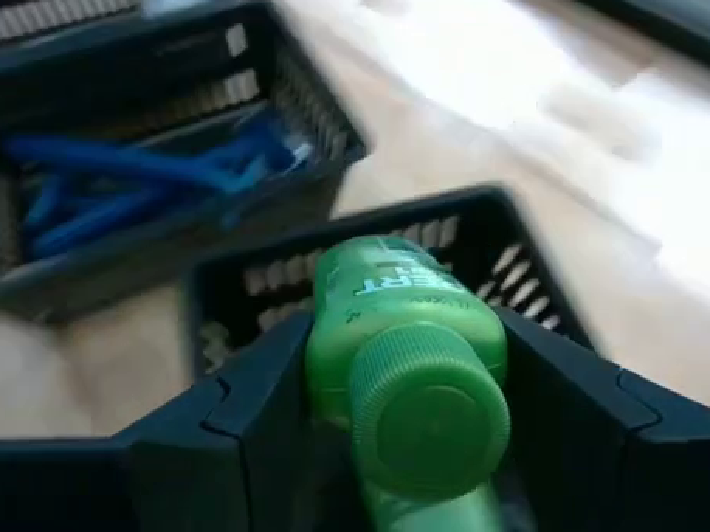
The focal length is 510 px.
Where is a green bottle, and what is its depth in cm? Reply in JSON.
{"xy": [406, 340], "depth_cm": 7.7}
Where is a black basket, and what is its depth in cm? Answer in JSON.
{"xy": [158, 82], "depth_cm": 23.8}
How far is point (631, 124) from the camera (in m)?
0.262
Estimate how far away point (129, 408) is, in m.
0.185
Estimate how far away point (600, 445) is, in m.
0.065
